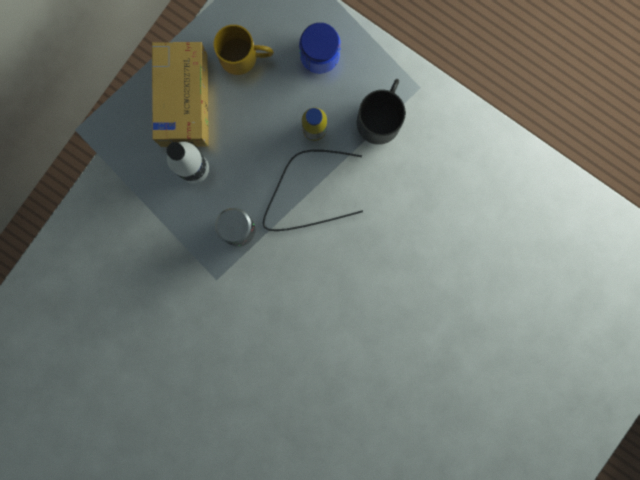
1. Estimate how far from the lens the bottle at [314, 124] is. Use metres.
1.66 meters
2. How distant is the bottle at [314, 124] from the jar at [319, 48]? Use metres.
0.15 meters
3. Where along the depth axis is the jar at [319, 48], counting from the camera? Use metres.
1.69 meters
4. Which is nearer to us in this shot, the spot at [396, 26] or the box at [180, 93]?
the box at [180, 93]
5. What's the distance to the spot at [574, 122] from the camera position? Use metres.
2.55 meters
